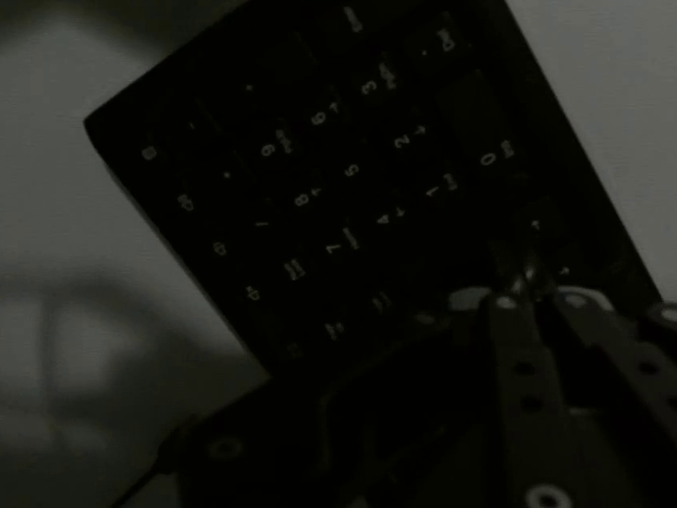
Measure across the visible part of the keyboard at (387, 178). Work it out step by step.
Real span ~ 13.4 cm
Edge pixels: (196, 280), (552, 92)
Span in pixels = sqrt((552 - 196)**2 + (280 - 92)**2) = 403 px
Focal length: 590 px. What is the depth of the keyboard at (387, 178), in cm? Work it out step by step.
Distance = focal length * real span / span in pixels = 590 * 13.4 / 403 = 19.6 cm
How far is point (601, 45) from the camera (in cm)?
18.3
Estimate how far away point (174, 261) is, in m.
0.24
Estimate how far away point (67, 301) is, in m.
0.26
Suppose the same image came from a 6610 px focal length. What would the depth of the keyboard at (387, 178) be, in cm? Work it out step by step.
Distance = focal length * real span / span in pixels = 6610 * 13.4 / 403 = 219.8 cm
